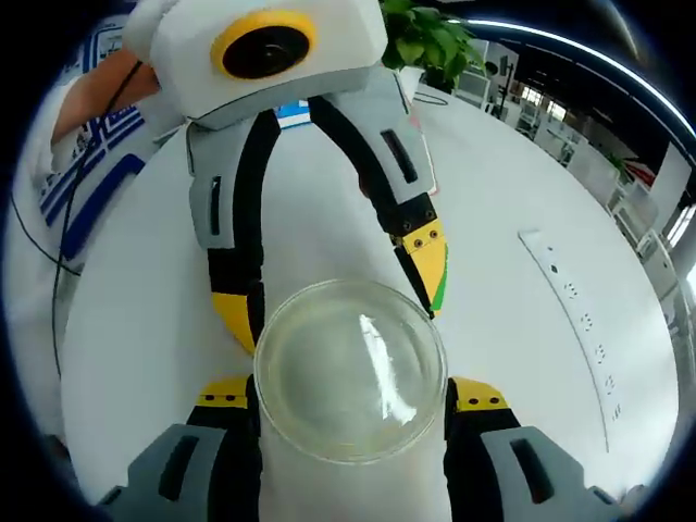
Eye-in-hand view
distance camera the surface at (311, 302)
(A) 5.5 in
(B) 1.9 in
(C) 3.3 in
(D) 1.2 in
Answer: (A) 5.5 in
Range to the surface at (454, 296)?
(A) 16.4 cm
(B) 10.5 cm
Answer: (A) 16.4 cm
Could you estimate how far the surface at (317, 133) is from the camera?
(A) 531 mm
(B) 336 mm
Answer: (B) 336 mm
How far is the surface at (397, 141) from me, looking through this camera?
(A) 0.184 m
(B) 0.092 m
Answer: (B) 0.092 m
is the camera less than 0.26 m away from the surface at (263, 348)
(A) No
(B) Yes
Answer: (B) Yes
